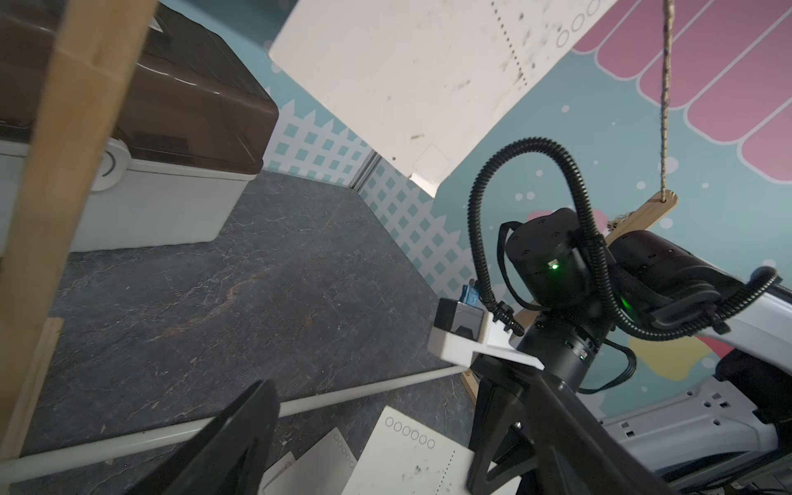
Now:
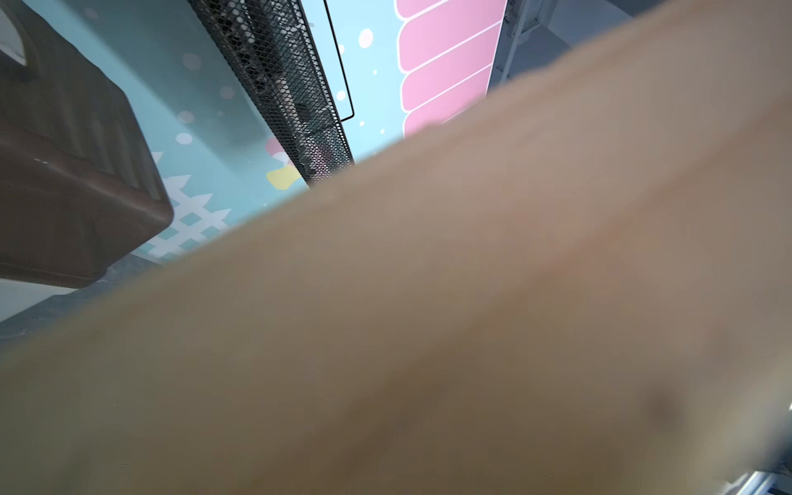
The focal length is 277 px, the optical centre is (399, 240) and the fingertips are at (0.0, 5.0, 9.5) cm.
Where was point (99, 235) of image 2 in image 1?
[244, 132]
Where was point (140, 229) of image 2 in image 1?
[263, 123]
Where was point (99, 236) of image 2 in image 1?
[245, 132]
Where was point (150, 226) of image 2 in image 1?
[268, 119]
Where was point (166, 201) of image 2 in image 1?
[271, 100]
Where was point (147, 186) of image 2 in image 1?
[258, 92]
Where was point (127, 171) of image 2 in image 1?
[244, 85]
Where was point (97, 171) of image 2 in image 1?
[226, 86]
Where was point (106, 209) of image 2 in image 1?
[238, 110]
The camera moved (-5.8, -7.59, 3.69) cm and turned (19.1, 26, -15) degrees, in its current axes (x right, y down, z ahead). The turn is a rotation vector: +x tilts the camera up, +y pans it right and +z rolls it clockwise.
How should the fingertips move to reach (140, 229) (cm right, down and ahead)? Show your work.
Same point in image 1: (263, 123)
Lens distortion: small, but non-square pixels can throw off triangulation
Depth ≈ 21.9 cm
Right of the camera = (x − centre x) × depth ÷ focal length = (140 − 399) × 21.9 ÷ 277 = -20.5 cm
Down from the camera = (y − centre y) × depth ÷ focal length = (229 − 240) × 21.9 ÷ 277 = -0.9 cm
Offset = (right, down, depth) − fingertips = (-20.5, -0.9, 21.9) − (0.0, 5.0, 9.5) = (-20.5, -5.9, 12.4) cm
Would the fingertips close on that exact spot? no
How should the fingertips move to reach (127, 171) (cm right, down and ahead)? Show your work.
Same point in image 1: (244, 85)
Lens distortion: small
Without the rotation = (244, 85) rotated by (-19.1, -26, 15) degrees = (116, 97)
Parallax in y = 97 − 171 = -74 px
Pixels from centre = 97 − 240 = -143 px
Depth = (focal length × move down − pixels from centre × move ahead) ÷ parallax = (277 × (-7.59) − (-143) × 3.69) ÷ (-74) = (-2102.43 − (-527.67)) ÷ (-74) = -1574.76 ÷ (-74) = 21.3 cm
Right of the camera ≈ -21.1 cm
Down from the camera ≈ -4.9 cm
Offset = (right, down, depth) − fingertips = (-21.1, -4.9, 21.3) − (0.0, 5.0, 9.5) = (-21.1, -9.9, 11.8) cm
Would the fingertips close on that exact spot? no
